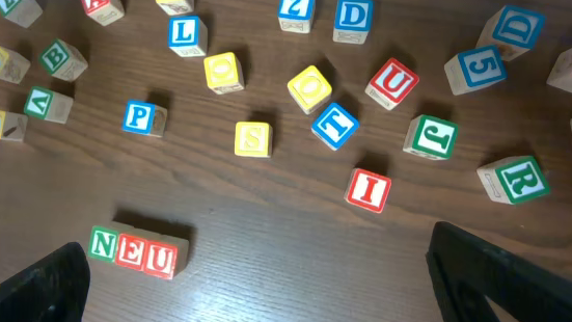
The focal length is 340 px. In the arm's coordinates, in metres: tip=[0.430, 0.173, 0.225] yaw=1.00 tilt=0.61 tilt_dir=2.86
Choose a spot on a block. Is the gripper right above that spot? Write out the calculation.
Block: pixel (512, 30)
Spot straight below the gripper: (295, 212)
Gap right in the picture ≈ 0.177 m
Gap up in the picture ≈ 0.148 m
Picture right, in the arm's axes = (cos(yaw), sin(yaw)) = (cos(1.00), sin(1.00)) = (0.540, 0.841)
Picture up, in the arm's axes = (-sin(yaw), cos(yaw)) = (-0.841, 0.540)
Move = gap right * picture right + gap up * picture up = 0.177 * (0.540, 0.841) + 0.148 * (-0.841, 0.540) = (-0.029, 0.229) m
New position = tip + move = (0.430, 0.173) + (-0.029, 0.229) = (0.401, 0.402) m
Distance to move = sqrt((-0.029)^2 + 0.229^2) = 0.231 m
Lined up (within 0.02 m)? 0.231 >= 0.02, so no
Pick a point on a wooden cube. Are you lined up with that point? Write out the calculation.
Wooden cube: pixel (6, 65)
Spot straight below the gripper: (295, 212)
Gap right in the picture ≈ -0.313 m
Gap up in the picture ≈ 0.152 m
Picture right, in the arm's axes = (cos(yaw), sin(yaw)) = (cos(1.00), sin(1.00)) = (0.540, 0.841)
Picture up, in the arm's axes = (-sin(yaw), cos(yaw)) = (-0.841, 0.540)
Move = gap right * picture right + gap up * picture up = -0.313 * (0.540, 0.841) + 0.152 * (-0.841, 0.540) = (-0.297, -0.181) m
New position = tip + move = (0.430, 0.173) + (-0.297, -0.181) = (0.133, -0.008) m
Distance to move = sqrt((-0.297)^2 + (-0.181)^2) = 0.348 m
Lined up (within 0.02 m)? 0.348 >= 0.02, so no
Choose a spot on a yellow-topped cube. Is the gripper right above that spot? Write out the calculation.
Yellow-topped cube: pixel (308, 87)
Spot straight below the gripper: (295, 212)
Gap right in the picture ≈ 0.015 m
Gap up in the picture ≈ 0.110 m
Picture right, in the arm's axes = (cos(yaw), sin(yaw)) = (cos(1.00), sin(1.00)) = (0.540, 0.841)
Picture up, in the arm's axes = (-sin(yaw), cos(yaw)) = (-0.841, 0.540)
Move = gap right * picture right + gap up * picture up = 0.015 * (0.540, 0.841) + 0.110 * (-0.841, 0.540) = (-0.084, 0.072) m
New position = tip + move = (0.430, 0.173) + (-0.084, 0.072) = (0.346, 0.245) m
Distance to move = sqrt((-0.084)^2 + 0.072^2) = 0.111 m
Lined up (within 0.02 m)? 0.111 >= 0.02, so no
